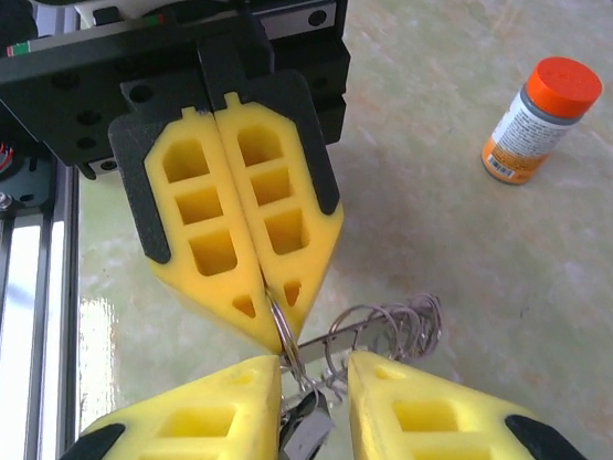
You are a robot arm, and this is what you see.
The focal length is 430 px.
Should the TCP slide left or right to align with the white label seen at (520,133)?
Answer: right
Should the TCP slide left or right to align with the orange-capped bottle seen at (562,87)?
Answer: right
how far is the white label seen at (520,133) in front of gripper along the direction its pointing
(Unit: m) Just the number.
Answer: 0.283
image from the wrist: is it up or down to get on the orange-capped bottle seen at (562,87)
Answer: up
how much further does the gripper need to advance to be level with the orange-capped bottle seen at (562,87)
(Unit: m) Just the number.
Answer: 0.263
